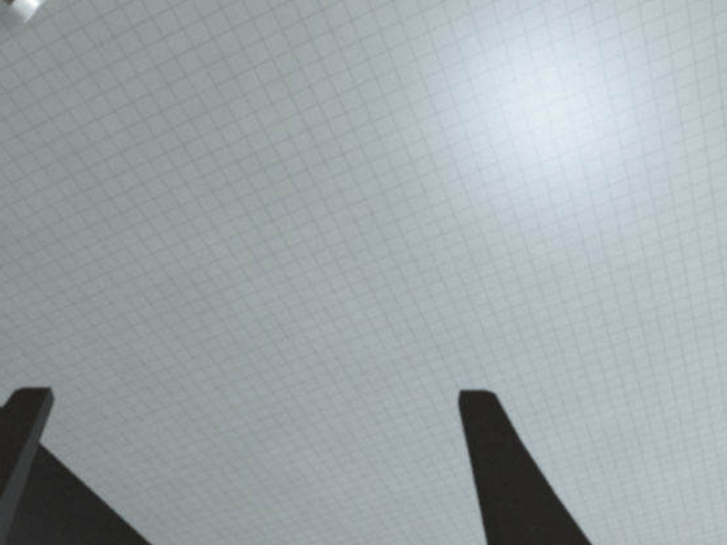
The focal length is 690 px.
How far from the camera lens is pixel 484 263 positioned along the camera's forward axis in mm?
492

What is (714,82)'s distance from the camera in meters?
0.427

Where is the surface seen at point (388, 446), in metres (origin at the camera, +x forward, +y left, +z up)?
(0.604, -0.020, -0.151)

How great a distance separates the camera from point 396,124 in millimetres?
419

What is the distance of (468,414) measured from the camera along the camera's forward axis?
0.138 m

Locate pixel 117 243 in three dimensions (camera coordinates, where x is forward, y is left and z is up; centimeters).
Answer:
(44.9, 16.5, 1.9)

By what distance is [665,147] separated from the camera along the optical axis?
0.451 metres

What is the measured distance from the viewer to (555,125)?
1.418 ft

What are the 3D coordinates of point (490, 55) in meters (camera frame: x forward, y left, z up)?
(0.400, -0.072, 0.125)

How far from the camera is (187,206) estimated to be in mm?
438

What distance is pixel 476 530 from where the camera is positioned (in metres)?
0.694

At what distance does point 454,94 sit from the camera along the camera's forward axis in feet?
1.352
